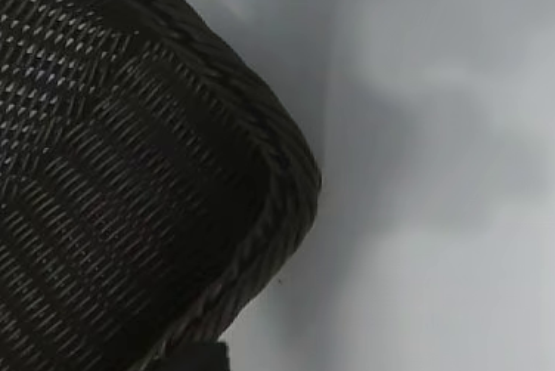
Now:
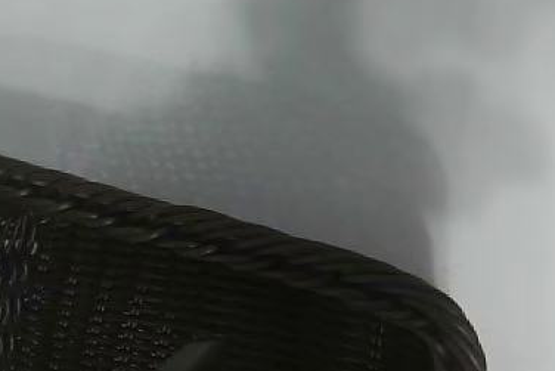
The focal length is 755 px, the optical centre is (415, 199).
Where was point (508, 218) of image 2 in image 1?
[513, 244]
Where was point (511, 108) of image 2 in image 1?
[515, 136]
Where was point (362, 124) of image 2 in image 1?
[367, 151]
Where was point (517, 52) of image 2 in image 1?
[521, 80]
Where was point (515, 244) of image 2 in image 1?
[520, 271]
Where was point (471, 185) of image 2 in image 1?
[476, 212]
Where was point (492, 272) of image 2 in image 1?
[497, 299]
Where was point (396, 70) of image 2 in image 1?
[401, 98]
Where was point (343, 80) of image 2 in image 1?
[348, 108]
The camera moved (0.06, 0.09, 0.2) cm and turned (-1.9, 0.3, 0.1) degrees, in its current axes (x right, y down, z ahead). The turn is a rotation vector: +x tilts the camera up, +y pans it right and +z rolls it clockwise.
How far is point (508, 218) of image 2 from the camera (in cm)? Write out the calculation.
Match in image 1: (513, 244)
Lens distortion: small
With the camera's turn undone = (513, 244) rotated by (1.9, -0.3, -0.1) degrees = (509, 219)
Parallax in x = 509 - 508 = 1 px, too small to triangulate
Estimated depth ≈ 35.0 cm
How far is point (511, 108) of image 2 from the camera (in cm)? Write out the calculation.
Match in image 1: (515, 136)
Lens distortion: small
With the camera's turn undone = (515, 136) rotated by (1.9, -0.3, -0.1) degrees = (511, 111)
Parallax in y = 111 - 108 = 3 px, too small to triangulate
Estimated depth ≈ 35.5 cm
